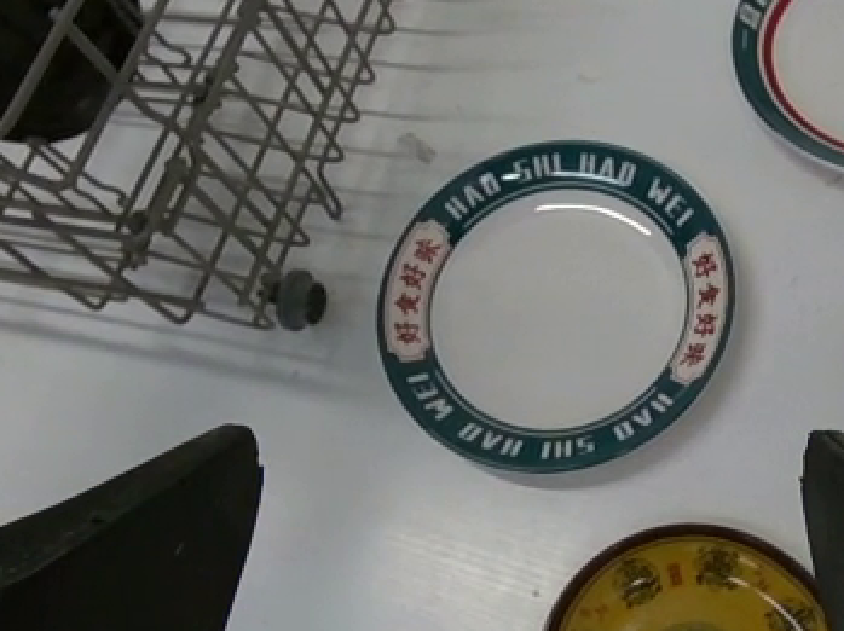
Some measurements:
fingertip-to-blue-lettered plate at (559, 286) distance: 39.2 cm.
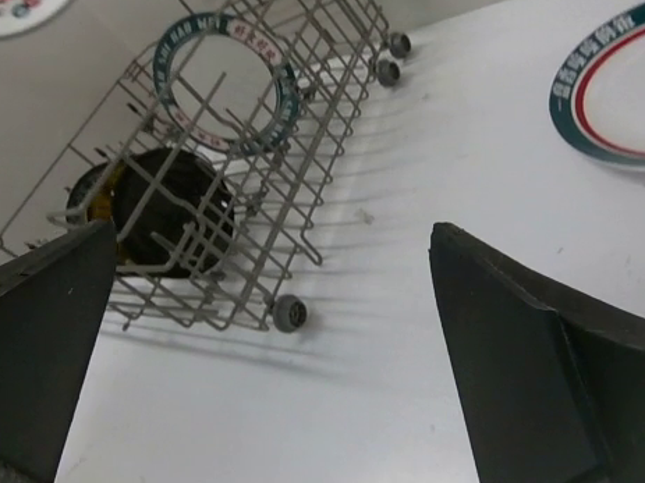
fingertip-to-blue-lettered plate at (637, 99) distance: 41.4 cm.
